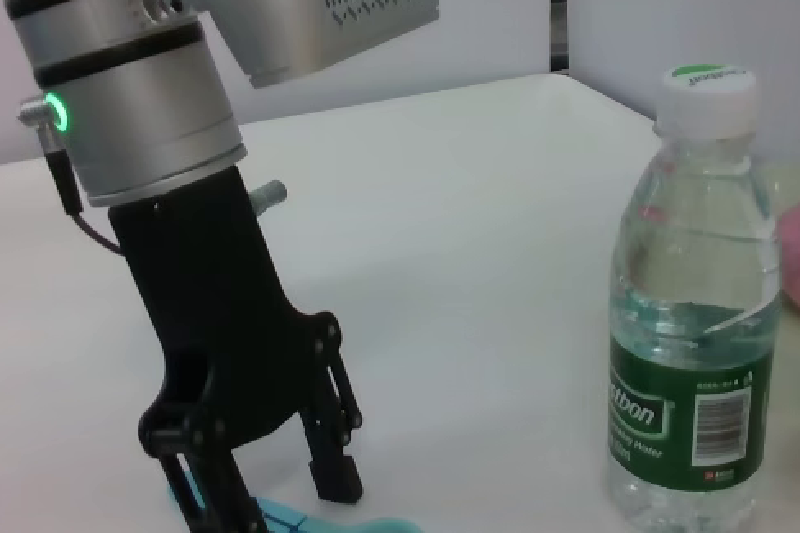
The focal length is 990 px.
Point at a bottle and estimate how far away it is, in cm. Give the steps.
Location: (694, 304)
Opposite edges: (610, 302), (779, 304)
Span in pixels = sqrt((779 - 610)^2 + (304 - 302)^2) = 169 px
Physical span: about 5.8 cm
Distance from the camera = focal length * physical span / span in pixels = 990 * 5.8 / 169 = 34.0 cm
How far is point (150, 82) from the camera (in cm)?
31.3
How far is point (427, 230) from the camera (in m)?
0.654
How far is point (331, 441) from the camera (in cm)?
39.4
